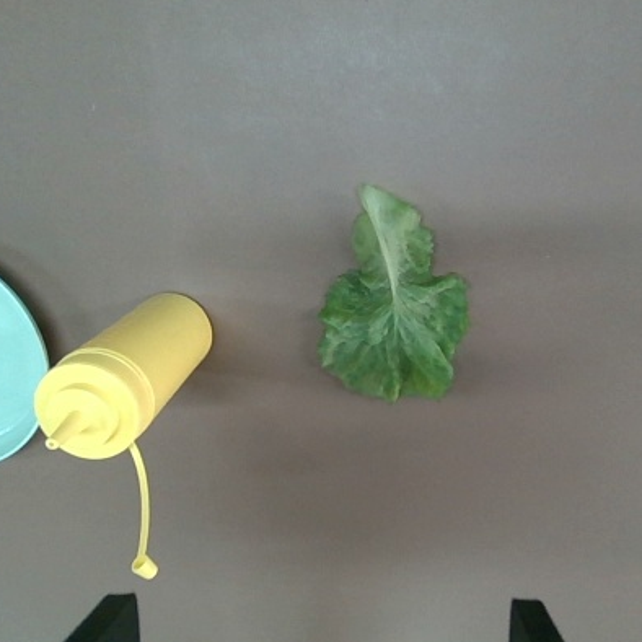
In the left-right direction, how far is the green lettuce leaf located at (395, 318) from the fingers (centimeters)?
The TCP must translate sideways to align with the green lettuce leaf located at (395, 318), by 3.2 centimeters right.
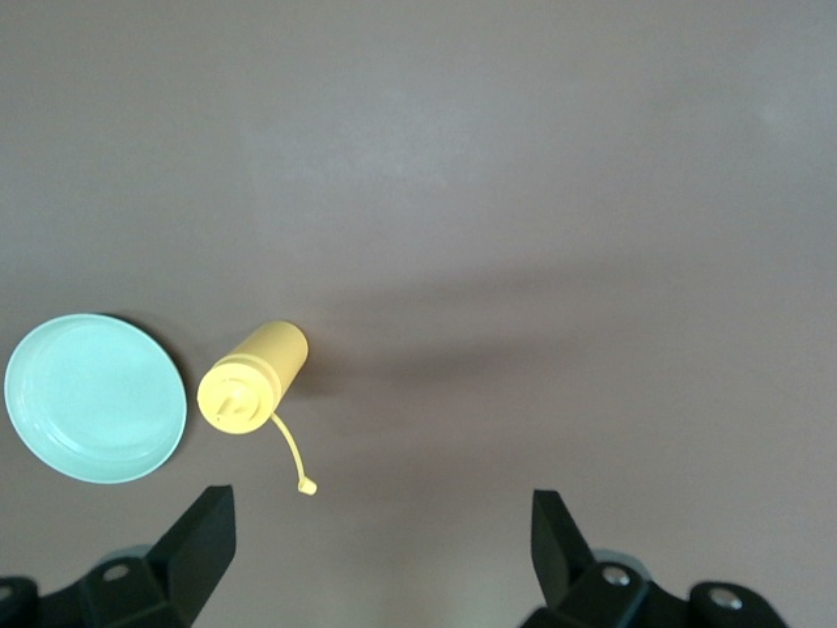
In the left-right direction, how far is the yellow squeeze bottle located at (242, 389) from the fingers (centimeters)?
The TCP must translate sideways to align with the yellow squeeze bottle located at (242, 389), by 13.1 centimeters left.
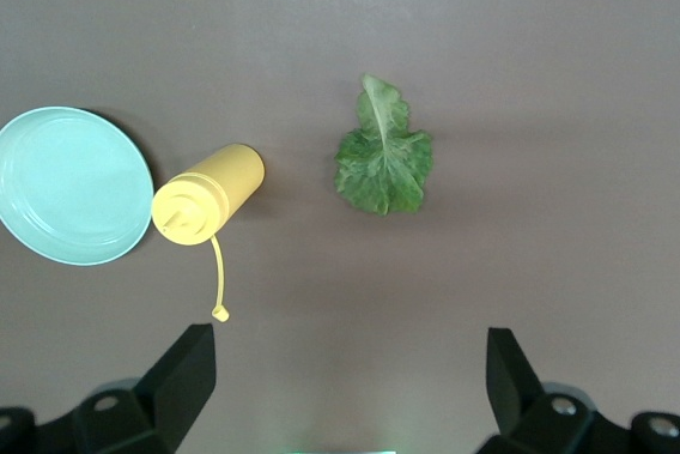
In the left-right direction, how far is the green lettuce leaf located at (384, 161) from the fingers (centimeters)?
The TCP must translate sideways to align with the green lettuce leaf located at (384, 161), by 1.3 centimeters right.
